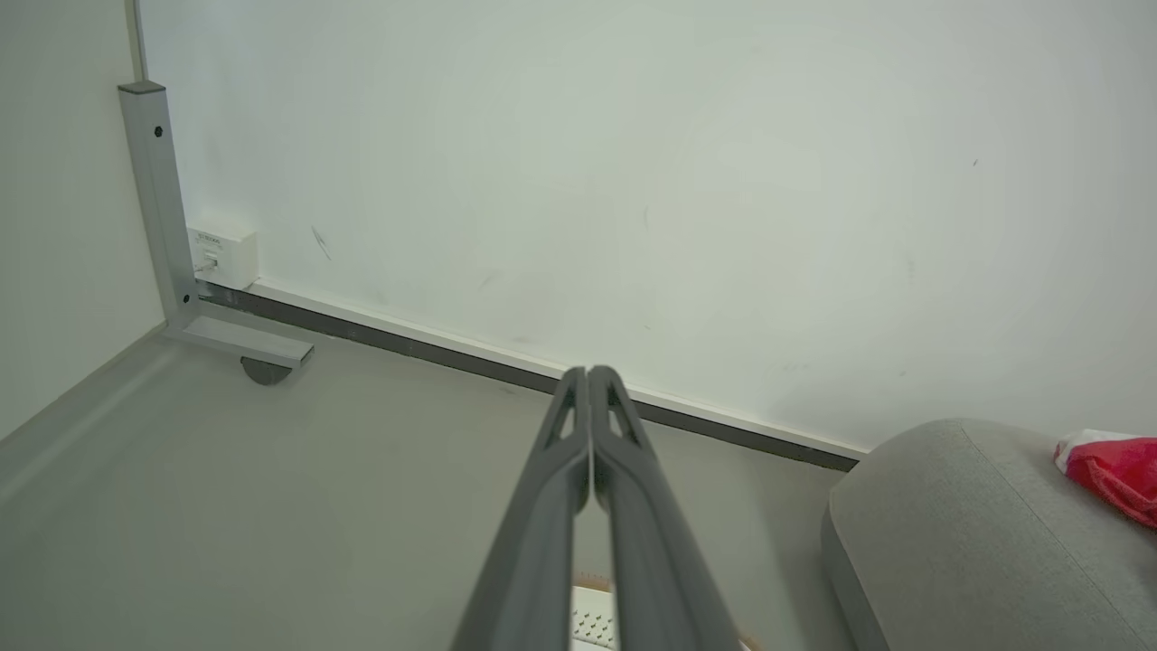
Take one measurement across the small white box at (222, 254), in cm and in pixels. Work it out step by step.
Actual size ≈ 9.5 cm
Edge pixels: (221, 225), (225, 286)
Size in the image = √((225 - 221)² + (286 - 225)²) = 61 px
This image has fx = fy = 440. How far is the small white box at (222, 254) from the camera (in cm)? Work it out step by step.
Depth = focal length × actual size / size in the image = 440 × 9.5 / 61 = 68.5 cm
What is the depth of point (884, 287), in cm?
69.5
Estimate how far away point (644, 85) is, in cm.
55.3
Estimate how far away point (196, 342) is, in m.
0.599
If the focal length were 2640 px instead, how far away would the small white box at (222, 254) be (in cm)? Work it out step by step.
Depth = focal length × actual size / size in the image = 2640 × 9.5 / 61 = 411.1 cm
